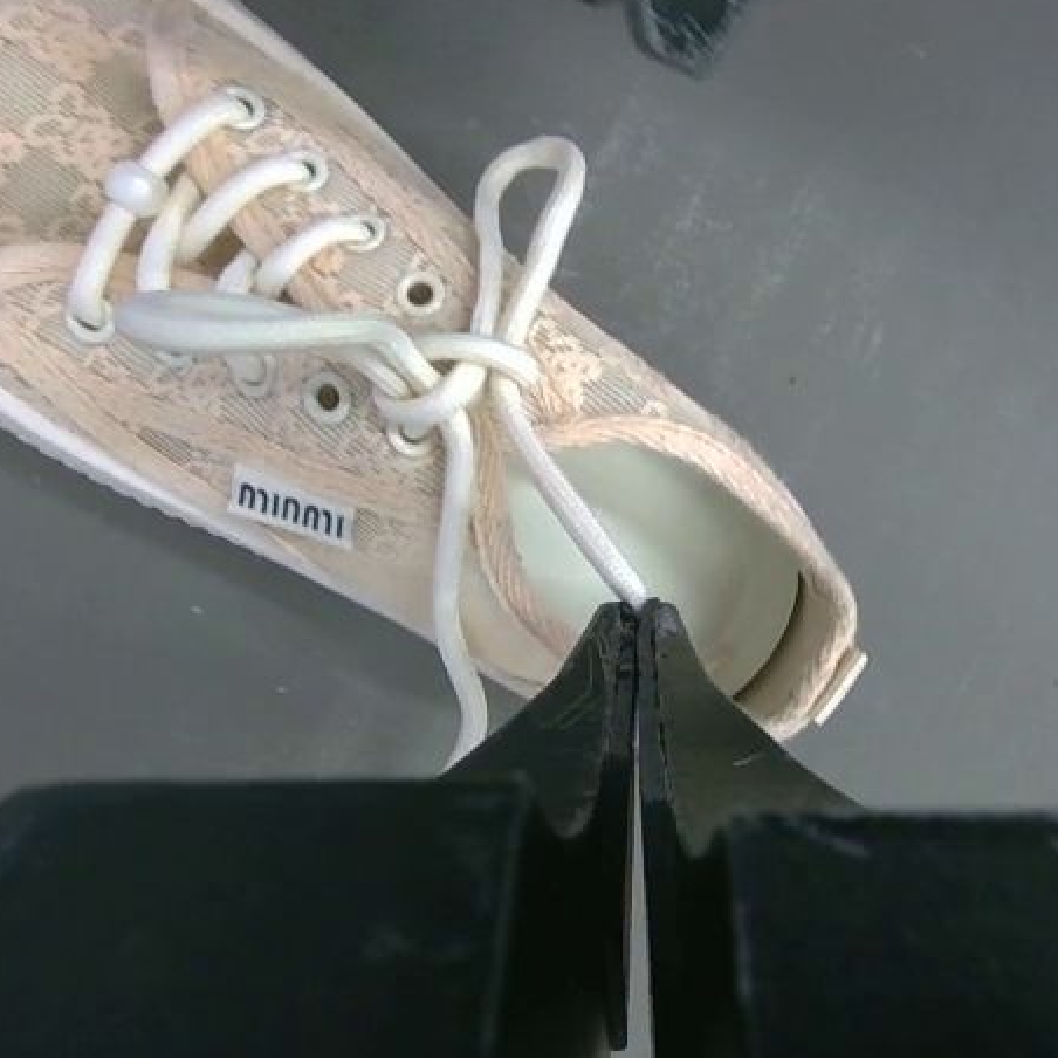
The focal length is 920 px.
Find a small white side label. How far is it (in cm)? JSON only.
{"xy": [263, 497], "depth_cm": 16.4}
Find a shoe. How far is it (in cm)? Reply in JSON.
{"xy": [155, 249], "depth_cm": 15.7}
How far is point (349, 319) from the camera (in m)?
0.130
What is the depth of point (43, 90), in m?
0.167
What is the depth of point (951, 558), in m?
0.272
